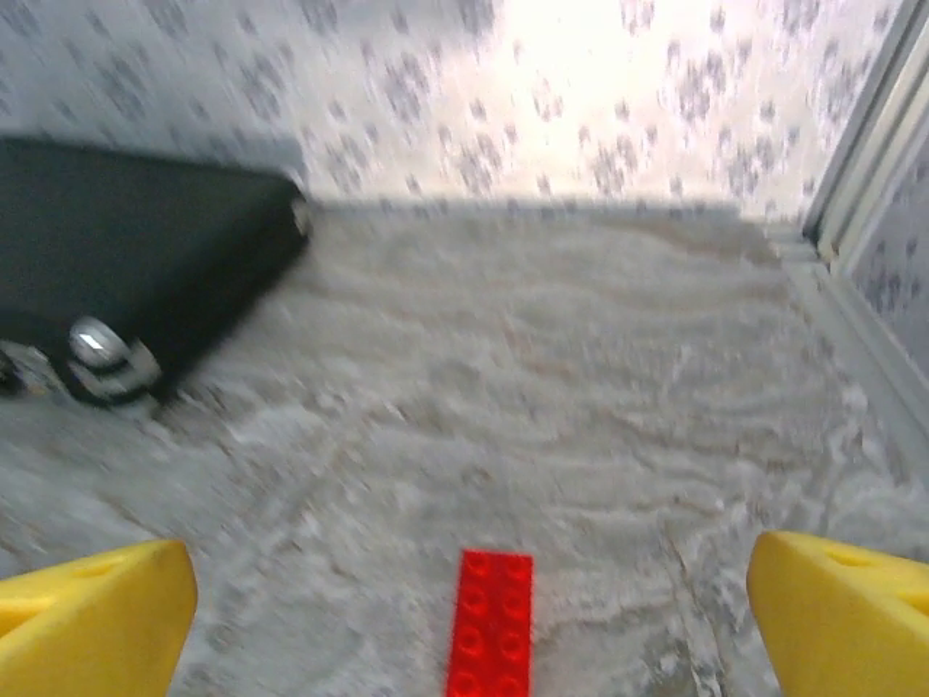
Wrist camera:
wrist-cam fingertip alignment to the red studded brick: right: 1 centimetre; down: 12 centimetres
the red studded brick forward offset from fingertips along the gripper's axis: 9 centimetres
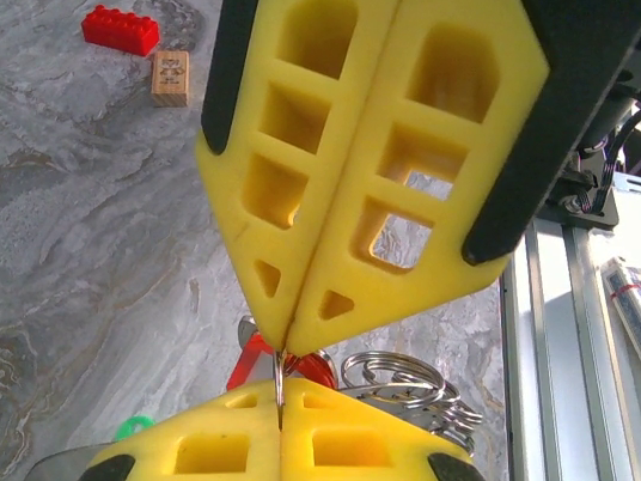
wrist-cam fingertip alignment to the tan block @ x=170, y=77: left: 9 centimetres; up: 2 centimetres
the red block @ x=120, y=29 forward offset from fingertips along the gripper's axis: 40 centimetres
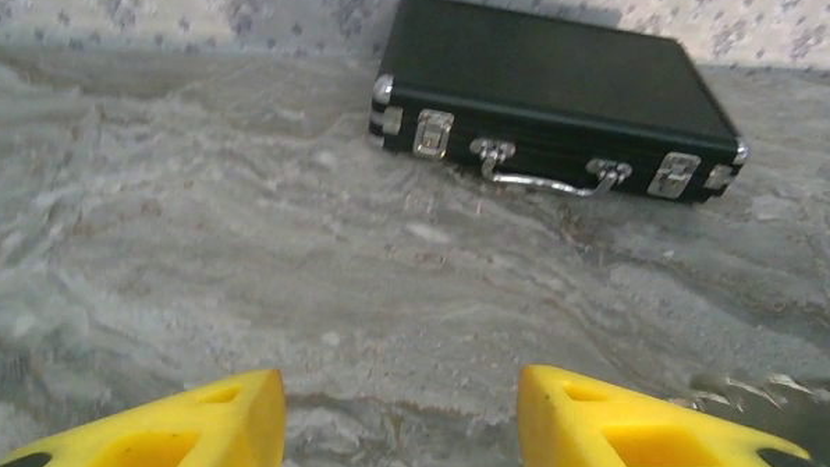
the shut black case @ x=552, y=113 forward offset from fingertips along the gripper's axis: 34 centimetres
